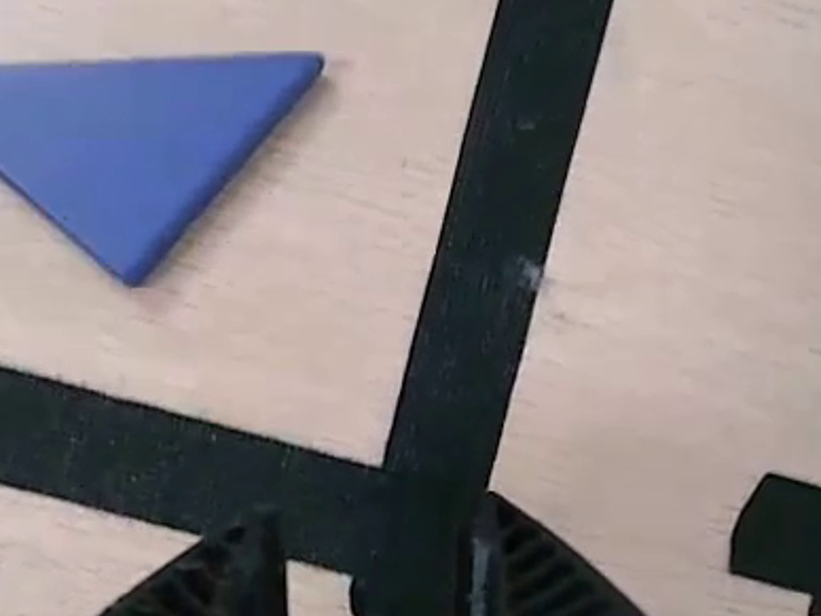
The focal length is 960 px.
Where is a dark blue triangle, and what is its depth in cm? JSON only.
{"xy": [115, 138], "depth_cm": 14.8}
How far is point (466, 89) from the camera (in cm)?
16.1
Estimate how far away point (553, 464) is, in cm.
16.4
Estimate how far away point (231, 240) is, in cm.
15.8
